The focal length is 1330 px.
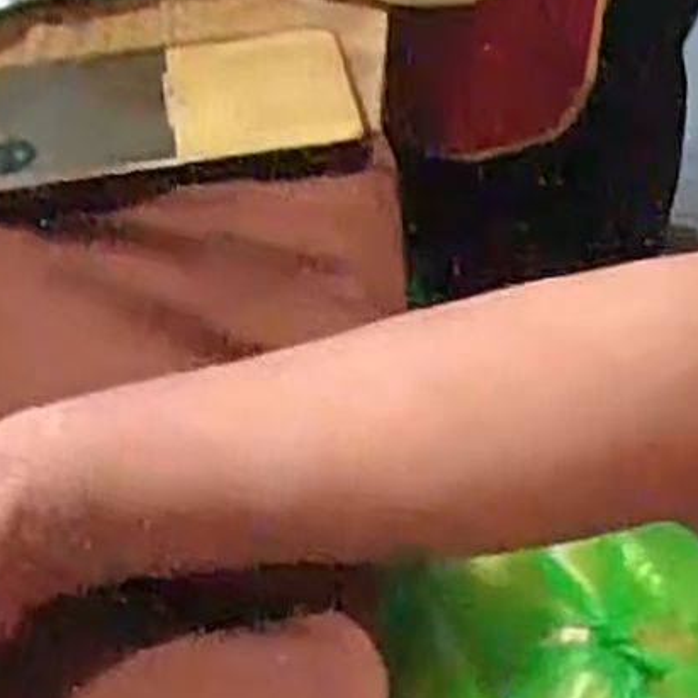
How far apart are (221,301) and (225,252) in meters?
0.02

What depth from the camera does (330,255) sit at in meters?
0.44

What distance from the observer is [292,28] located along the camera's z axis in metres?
0.51

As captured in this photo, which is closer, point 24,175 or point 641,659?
point 24,175

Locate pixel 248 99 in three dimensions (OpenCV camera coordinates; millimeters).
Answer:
(-35, -88, 464)

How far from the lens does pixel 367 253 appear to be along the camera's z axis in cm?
43.8

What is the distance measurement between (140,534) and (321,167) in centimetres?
17.3

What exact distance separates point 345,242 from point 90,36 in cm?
14.3

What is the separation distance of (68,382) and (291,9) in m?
0.19

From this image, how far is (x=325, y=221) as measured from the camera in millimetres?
443

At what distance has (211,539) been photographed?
336 mm

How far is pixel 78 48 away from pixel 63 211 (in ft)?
0.28

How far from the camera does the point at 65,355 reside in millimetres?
419

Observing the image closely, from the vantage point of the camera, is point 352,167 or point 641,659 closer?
point 352,167

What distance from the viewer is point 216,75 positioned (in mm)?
476

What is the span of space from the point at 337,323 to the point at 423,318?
76mm

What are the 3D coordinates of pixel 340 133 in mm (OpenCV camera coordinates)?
(-3, -74, 453)

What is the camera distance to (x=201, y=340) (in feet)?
1.40

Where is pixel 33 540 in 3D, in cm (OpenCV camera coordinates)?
(-7.3, 4.4, 30.6)

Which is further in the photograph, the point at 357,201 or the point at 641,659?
the point at 641,659

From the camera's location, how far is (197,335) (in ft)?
1.40
